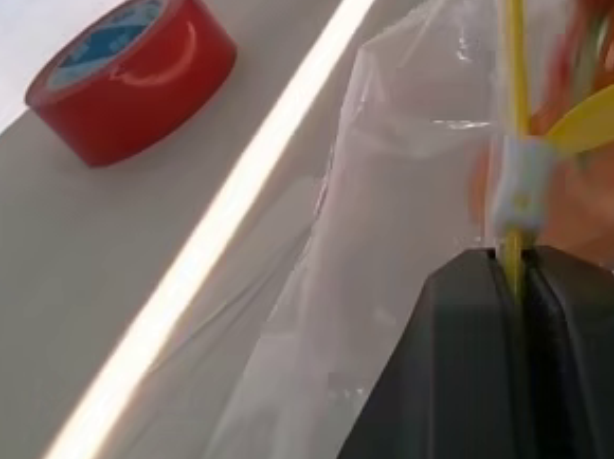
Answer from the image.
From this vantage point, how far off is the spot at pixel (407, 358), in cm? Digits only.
7.4
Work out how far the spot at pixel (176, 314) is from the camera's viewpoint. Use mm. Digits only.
344
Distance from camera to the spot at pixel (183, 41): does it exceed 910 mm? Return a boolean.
False
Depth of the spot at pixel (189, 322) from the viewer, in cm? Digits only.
33.3
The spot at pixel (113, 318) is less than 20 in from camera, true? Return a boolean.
True
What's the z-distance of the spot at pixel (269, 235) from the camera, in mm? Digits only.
345
